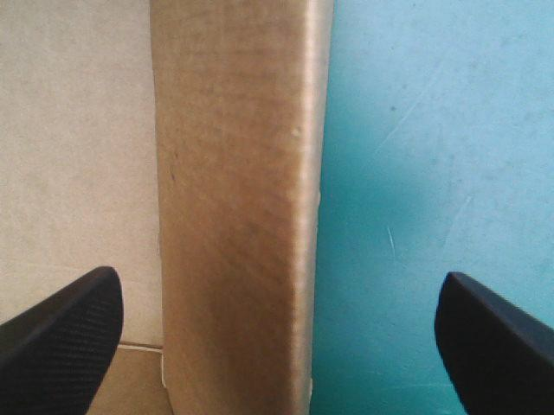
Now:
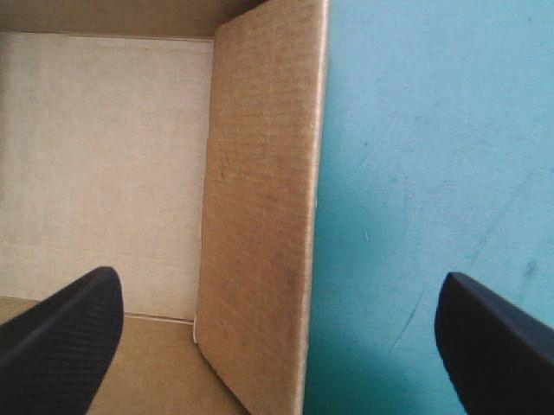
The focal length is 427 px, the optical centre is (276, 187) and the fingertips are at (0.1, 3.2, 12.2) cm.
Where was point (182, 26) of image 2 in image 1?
out of view
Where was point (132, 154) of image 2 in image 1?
[55, 131]
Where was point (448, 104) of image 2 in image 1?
[523, 41]
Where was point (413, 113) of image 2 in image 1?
[467, 58]
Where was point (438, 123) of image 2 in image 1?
[505, 72]
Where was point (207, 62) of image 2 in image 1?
out of view
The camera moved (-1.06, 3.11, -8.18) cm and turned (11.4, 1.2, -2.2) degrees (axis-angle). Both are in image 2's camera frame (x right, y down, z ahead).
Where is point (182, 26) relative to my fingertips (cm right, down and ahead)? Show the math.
Same point in image 1: out of view, so can't triangulate
Depth ≈ 25.2 cm
Right of the camera = (x − centre x) × depth ÷ focal length = (182 − 276) × 25.2 ÷ 427 = -5.5 cm
Down from the camera = (y − centre y) × depth ÷ focal length = (26 − 187) × 25.2 ÷ 427 = -9.5 cm
From the fingertips = (right, down, depth) − fingertips = (-5.5, -9.5, 25.2) − (0.1, 3.2, 12.2) = (-5.6, -12.7, 13.0) cm
Between the fingers? no
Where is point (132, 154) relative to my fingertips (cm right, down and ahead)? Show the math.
Same point in image 1: (55, 131)
Lens distortion: small
With the camera's turn undone = (55, 131) rotated by (-11.4, -1.2, 2.2) degrees = (46, 208)
Shift in x = 46 − 132 = -86 px
Pixels from centre = 46 − 276 = -230 px
Depth = (focal length × move right − pixels from centre × move ahead) ÷ shift = (427 × (-1.06) − (-230) × (-8.18)) ÷ (-86) = (-452.62 − 1881.4) ÷ (-86) = -2334.02 ÷ (-86) = 27.1 cm
Right of the camera = (x − centre x) × depth ÷ focal length = (132 − 276) × 27.1 ÷ 427 = -9.1 cm
Down from the camera = (y − centre y) × depth ÷ focal length = (154 − 187) × 27.1 ÷ 427 = -2.1 cm
From the fingertips = (right, down, depth) − fingertips = (-9.1, -2.1, 27.1) − (0.1, 3.2, 12.2) = (-9.2, -5.3, 14.9) cm
Between the fingers? no
